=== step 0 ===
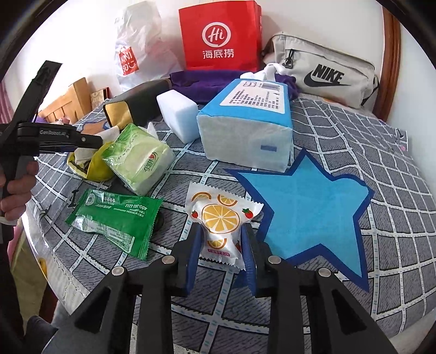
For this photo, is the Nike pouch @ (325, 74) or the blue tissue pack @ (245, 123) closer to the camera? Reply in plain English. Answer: The blue tissue pack is in front.
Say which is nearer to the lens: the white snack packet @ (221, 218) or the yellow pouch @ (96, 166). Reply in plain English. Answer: The white snack packet, by the look of it.
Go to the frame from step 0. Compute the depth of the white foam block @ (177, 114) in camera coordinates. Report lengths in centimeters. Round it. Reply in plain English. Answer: 17 cm, roughly.
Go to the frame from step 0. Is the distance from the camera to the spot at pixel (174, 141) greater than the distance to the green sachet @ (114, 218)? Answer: yes
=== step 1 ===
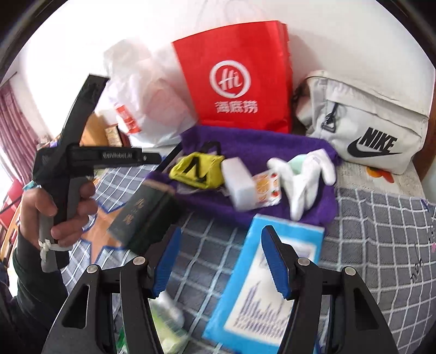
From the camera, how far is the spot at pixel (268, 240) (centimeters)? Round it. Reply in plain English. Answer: Roughly 10 cm.
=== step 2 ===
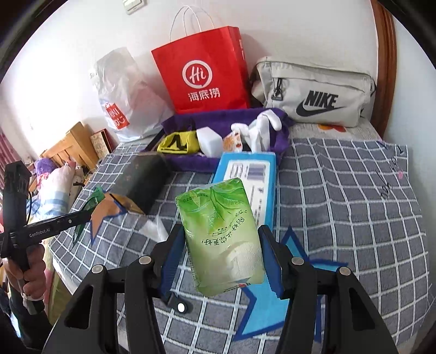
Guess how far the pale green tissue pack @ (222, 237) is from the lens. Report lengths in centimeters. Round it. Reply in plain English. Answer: Looks like 11 cm.
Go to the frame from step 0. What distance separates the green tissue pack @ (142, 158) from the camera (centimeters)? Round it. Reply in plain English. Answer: The depth is 14 cm.
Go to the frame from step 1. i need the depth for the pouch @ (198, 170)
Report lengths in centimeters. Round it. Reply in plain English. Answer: Close to 33 cm.
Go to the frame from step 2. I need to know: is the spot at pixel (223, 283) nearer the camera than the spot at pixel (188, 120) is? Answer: yes
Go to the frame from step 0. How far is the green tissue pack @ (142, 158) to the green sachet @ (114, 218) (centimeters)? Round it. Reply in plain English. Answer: Just about 6 cm.
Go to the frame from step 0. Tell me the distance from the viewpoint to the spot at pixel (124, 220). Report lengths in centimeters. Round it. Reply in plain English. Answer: Roughly 13 cm.
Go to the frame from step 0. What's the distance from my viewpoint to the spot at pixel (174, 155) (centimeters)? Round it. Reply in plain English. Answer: Around 16 cm.
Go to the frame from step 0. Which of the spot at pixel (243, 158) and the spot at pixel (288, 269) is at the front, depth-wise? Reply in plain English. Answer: That's the spot at pixel (288, 269).
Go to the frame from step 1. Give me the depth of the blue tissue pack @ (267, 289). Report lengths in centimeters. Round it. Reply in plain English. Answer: Estimated at 14 cm.
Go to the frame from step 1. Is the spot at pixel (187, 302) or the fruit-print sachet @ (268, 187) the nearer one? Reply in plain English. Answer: The spot at pixel (187, 302).
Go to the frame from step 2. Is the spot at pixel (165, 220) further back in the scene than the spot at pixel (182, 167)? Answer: no
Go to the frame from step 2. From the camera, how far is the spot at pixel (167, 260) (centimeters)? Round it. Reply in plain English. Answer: Estimated at 8 cm.
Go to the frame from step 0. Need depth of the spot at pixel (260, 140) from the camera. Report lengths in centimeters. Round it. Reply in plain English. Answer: Approximately 15 cm.
